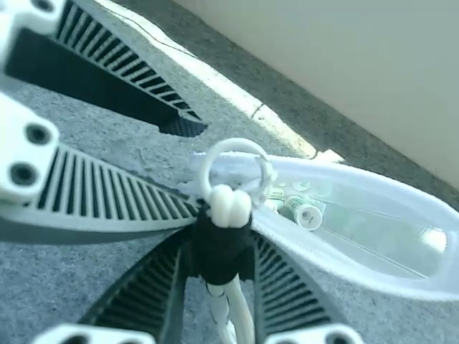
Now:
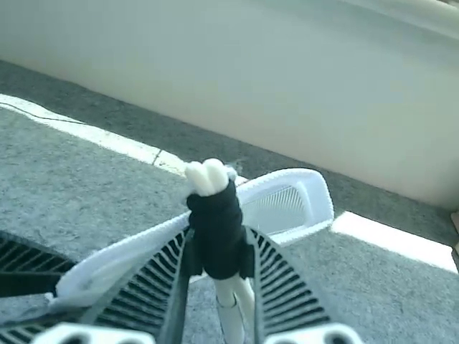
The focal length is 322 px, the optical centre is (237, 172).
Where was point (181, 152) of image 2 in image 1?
[282, 111]
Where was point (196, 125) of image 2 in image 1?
[303, 87]
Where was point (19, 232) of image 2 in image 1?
[124, 146]
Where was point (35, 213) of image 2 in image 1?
[140, 133]
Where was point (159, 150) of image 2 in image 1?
[261, 104]
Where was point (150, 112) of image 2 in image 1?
[261, 61]
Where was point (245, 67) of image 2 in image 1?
[381, 35]
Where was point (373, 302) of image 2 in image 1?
[448, 331]
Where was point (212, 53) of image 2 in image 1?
[349, 11]
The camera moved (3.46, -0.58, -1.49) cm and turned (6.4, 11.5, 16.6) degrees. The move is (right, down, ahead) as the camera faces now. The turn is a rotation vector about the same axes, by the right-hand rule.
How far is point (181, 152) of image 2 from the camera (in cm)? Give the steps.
Match in image 1: (282, 111)
Lens distortion: small
With the camera's turn undone = (282, 111) rotated by (-6.4, -11.5, -16.6) degrees = (204, 147)
Shift in x = 204 − 181 = 23 px
Pixels from centre = 204 − 237 = -33 px
Depth = (focal length × move right − pixels from centre × move ahead) / shift = (322 × 3.46 − (-33) × (-1.49)) / 23 = (1114.12 − 49.17) / 23 = 1064.95 / 23 = 46.3 cm
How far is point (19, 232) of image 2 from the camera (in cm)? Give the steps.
Match in image 1: (124, 146)
Lens distortion: small
With the camera's turn undone = (124, 146) rotated by (-6.4, -11.5, -16.6) degrees = (47, 228)
Shift in x = 47 − 19 = 28 px
Pixels from centre = 47 − 237 = -190 px
Depth = (focal length × move right − pixels from centre × move ahead) / shift = (322 × 3.46 − (-190) × (-1.49)) / 28 = (1114.12 − 283.1) / 28 = 831.02 / 28 = 29.7 cm
